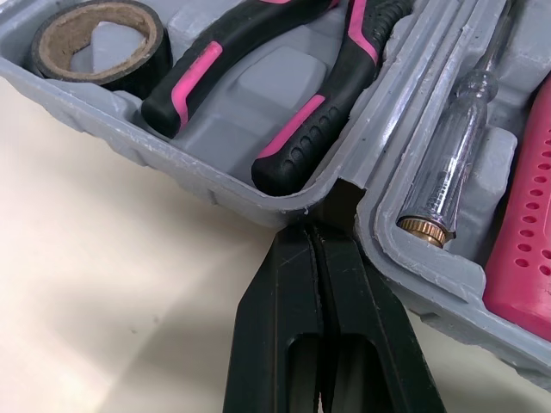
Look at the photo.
From where this photo was taken, how far away is the black tape roll located at (147, 52), in m? Format: JSON -> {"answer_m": 0.106}
How far does point (28, 227) sit from point (142, 15), in m? Format: JSON -> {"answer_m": 0.081}
Distance of the pink-handled pliers located at (283, 130) from the lens, in m? Format: JSON -> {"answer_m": 0.094}
How far away does point (149, 230) sit from the point where this was shot, in m? Format: JSON -> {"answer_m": 0.112}
Please report the distance between the lens and point (142, 15). Give it in m. Format: JSON -> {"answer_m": 0.113}
